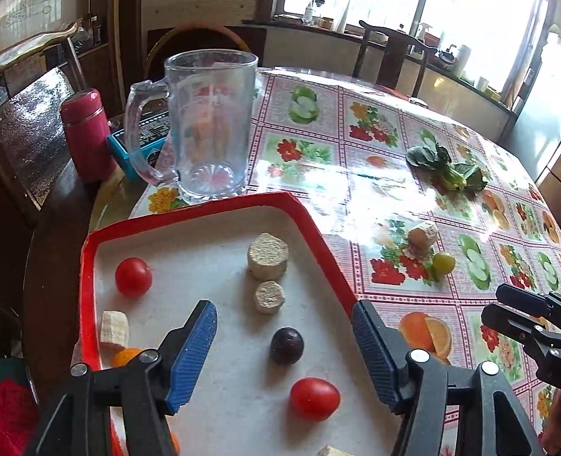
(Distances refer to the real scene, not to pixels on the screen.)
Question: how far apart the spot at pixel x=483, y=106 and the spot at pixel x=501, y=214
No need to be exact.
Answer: About 150 cm

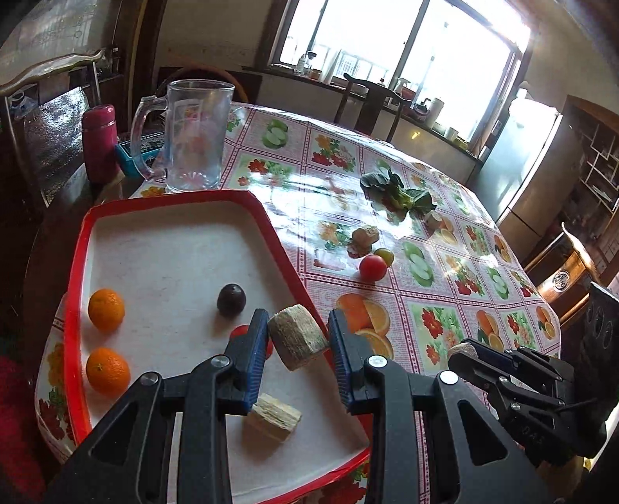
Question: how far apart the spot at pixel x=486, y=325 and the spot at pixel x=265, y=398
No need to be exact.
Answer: About 35 cm

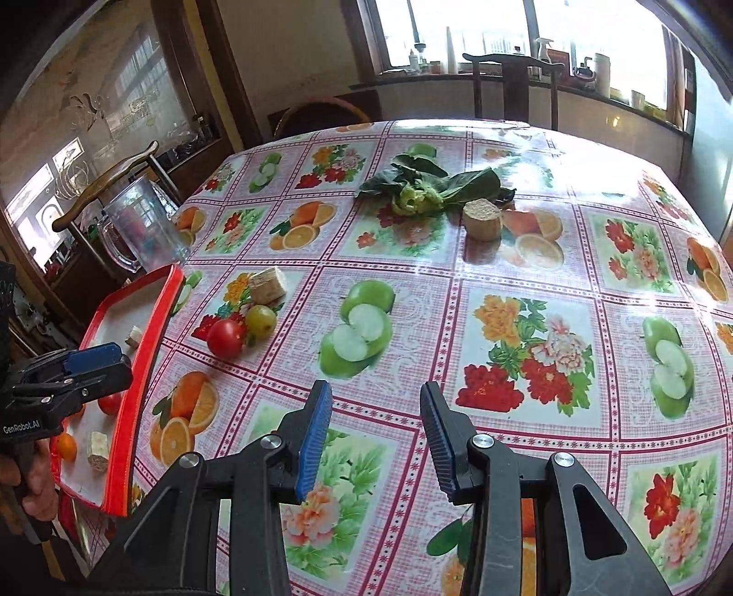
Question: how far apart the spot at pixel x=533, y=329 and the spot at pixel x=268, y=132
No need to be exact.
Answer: About 199 cm

